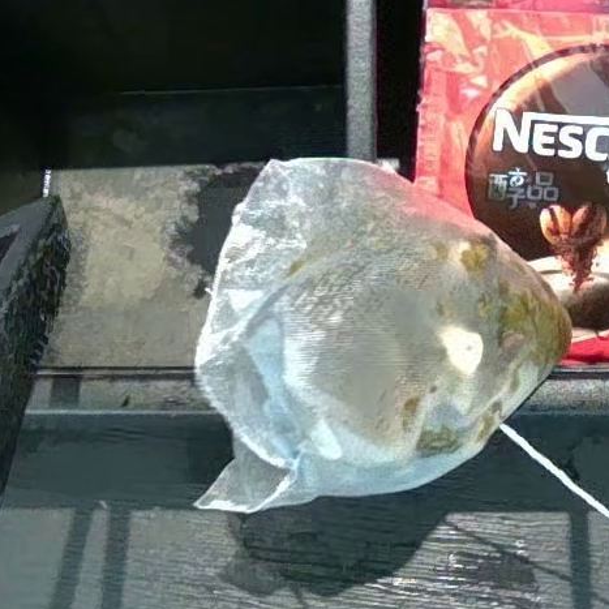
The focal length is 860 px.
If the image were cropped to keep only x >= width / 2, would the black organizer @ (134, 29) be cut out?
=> yes
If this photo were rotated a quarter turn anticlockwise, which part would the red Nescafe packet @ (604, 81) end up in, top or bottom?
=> top
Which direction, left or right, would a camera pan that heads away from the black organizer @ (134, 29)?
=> right
